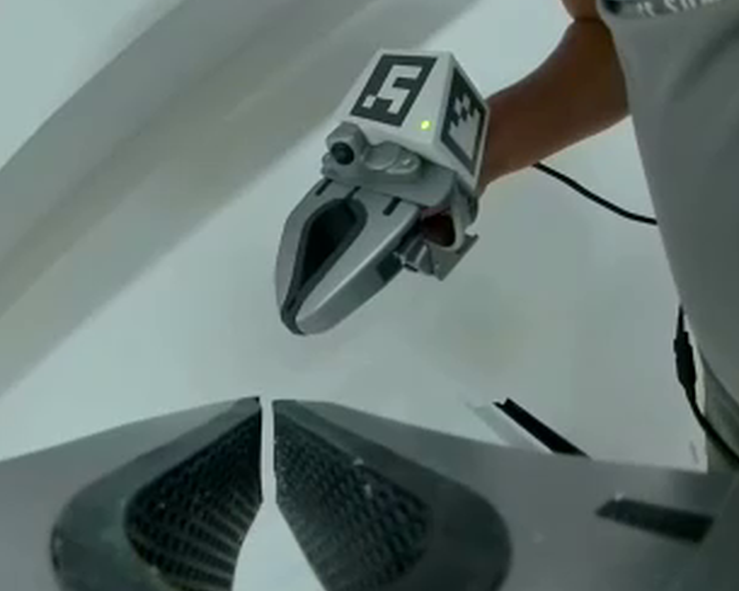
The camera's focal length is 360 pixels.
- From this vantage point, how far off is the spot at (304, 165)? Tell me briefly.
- Seen from the camera, the spot at (304, 165) lies at a depth of 41.5 centimeters.
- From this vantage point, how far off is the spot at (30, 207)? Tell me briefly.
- Seen from the camera, the spot at (30, 207) lies at a depth of 30.8 centimeters.
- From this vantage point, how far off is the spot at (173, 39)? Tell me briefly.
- Seen from the camera, the spot at (173, 39) lies at a depth of 25.9 centimeters.
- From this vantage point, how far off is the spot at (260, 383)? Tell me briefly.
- Seen from the camera, the spot at (260, 383) lies at a depth of 46.5 centimeters.
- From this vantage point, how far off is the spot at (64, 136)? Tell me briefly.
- Seen from the camera, the spot at (64, 136) lies at a depth of 25.6 centimeters.
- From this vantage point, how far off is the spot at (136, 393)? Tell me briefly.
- Seen from the camera, the spot at (136, 393) lies at a depth of 43.9 centimeters.
